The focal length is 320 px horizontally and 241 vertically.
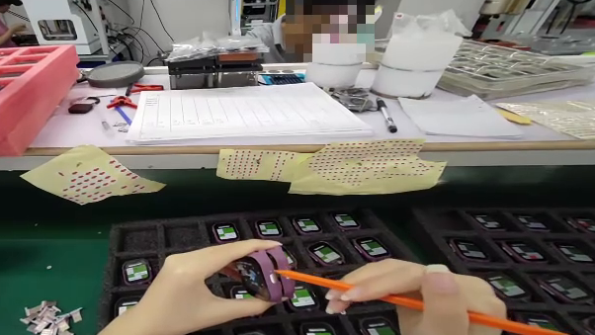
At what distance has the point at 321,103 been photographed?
50.1cm

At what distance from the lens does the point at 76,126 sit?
366mm

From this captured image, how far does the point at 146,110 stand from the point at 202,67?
0.171 metres

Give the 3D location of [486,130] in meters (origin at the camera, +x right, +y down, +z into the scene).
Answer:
(0.217, -0.060, 0.475)

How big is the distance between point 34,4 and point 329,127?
240.9cm

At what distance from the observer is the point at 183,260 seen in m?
0.225

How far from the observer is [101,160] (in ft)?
1.133

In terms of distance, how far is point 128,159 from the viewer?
1.161ft

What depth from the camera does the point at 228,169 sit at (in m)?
0.399

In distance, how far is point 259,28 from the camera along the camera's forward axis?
107.9 cm

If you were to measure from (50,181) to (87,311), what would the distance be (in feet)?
0.775

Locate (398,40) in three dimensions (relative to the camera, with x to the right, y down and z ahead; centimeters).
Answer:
(14.1, -24.9, 53.5)

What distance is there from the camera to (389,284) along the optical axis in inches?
8.07

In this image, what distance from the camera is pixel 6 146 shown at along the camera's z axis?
27.0 centimetres

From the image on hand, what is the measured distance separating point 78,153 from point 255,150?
220mm

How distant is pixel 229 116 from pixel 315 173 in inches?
5.98

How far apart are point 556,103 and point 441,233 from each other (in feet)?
0.957

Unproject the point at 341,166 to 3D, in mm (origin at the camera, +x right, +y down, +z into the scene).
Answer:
(51, -1, 436)
